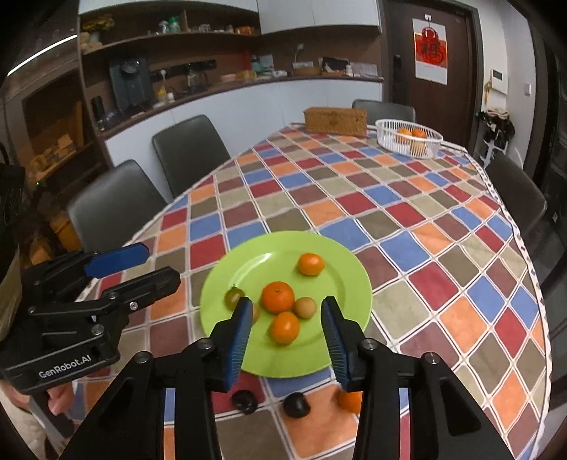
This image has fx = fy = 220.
estimated 3D distance, the surface at x=409, y=113 to the surface at x=280, y=368 ... 126.0cm
the surface at x=208, y=182 z-depth ... 58.9cm
depth reading for the surface at x=130, y=128 ... 72.8cm
camera range to the surface at x=290, y=210 ... 43.2cm
Euclidean distance the surface at x=208, y=182 to the surface at x=290, y=210 ... 29.1cm
the surface at x=130, y=128 to the surface at x=108, y=279 dist ... 75.6cm
the surface at x=196, y=200/the surface at x=108, y=279 closer to camera ... The surface at x=108, y=279
